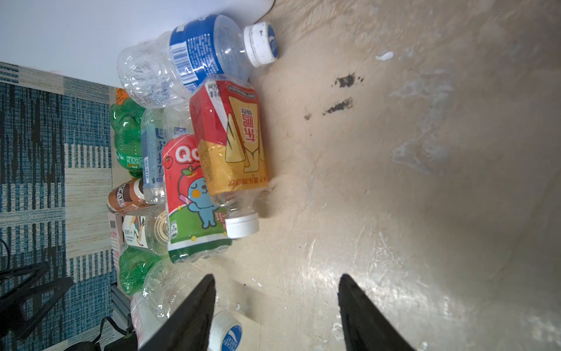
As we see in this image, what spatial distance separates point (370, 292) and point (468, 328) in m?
0.051

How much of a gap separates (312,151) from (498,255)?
12.3 cm

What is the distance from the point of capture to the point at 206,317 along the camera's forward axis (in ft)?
0.270

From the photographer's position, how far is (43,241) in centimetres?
55.0

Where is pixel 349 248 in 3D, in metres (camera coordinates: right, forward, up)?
(0.055, 0.151, -0.054)

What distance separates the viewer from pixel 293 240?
0.601ft

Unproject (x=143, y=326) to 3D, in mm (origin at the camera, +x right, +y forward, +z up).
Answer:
(-196, 288, -209)

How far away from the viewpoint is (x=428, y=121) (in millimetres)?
120

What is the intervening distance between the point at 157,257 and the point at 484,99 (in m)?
0.409

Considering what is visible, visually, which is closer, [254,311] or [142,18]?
[142,18]

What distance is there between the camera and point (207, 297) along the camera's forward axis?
8.4 cm

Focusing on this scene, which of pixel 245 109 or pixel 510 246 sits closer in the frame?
pixel 510 246

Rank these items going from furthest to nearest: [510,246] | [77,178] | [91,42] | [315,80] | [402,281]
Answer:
[77,178], [91,42], [315,80], [402,281], [510,246]

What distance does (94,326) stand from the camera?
614mm

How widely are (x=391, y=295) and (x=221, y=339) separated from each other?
15.4 centimetres

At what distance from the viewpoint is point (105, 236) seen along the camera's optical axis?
2.126 ft

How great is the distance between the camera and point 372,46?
140 mm

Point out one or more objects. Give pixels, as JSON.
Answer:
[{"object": "white-capped clear bottle", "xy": [225, 331]}]
